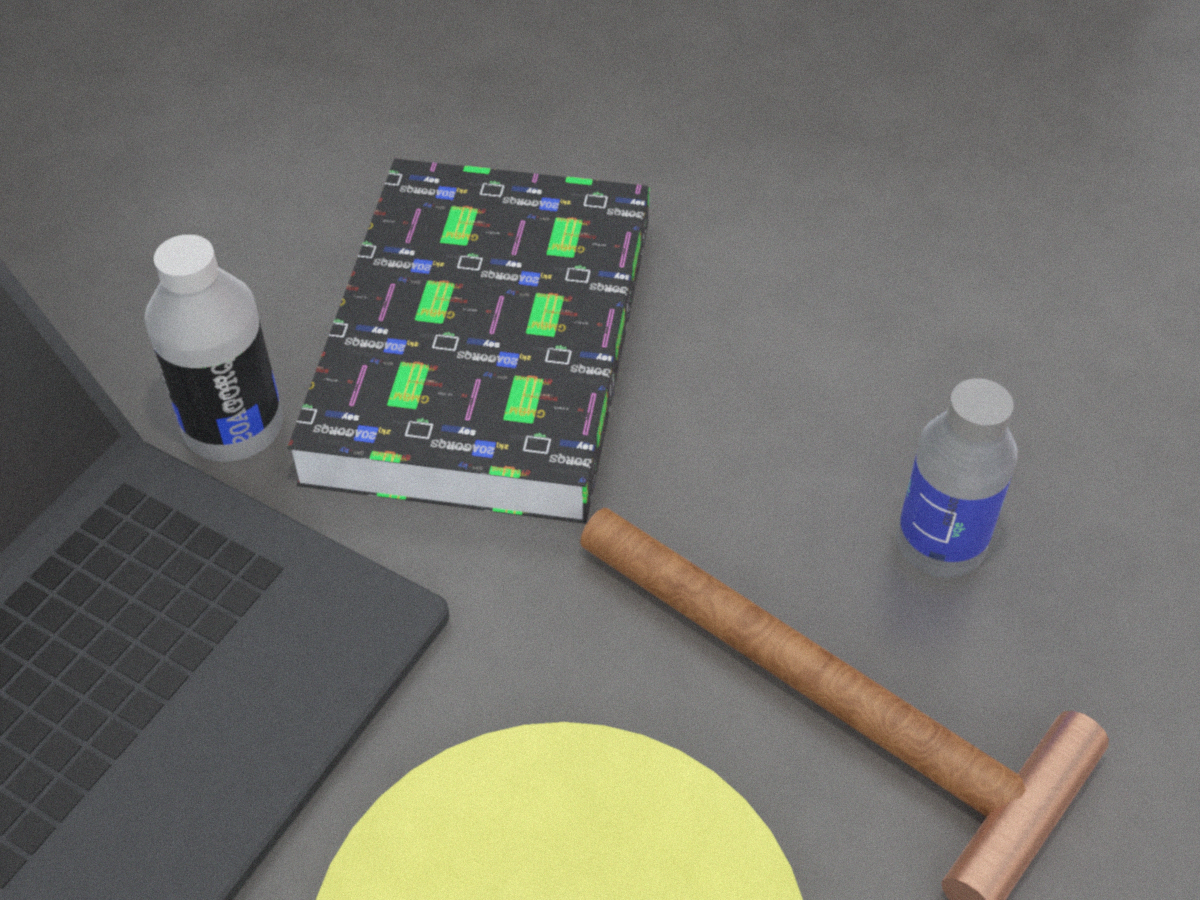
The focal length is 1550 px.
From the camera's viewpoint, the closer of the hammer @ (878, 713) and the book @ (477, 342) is the hammer.
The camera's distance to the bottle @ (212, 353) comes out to 32in.
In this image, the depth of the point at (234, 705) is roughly 30in.
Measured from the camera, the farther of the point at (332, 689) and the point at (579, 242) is the point at (579, 242).
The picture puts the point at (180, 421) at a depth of 34in.
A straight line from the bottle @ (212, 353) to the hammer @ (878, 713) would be 15in long.
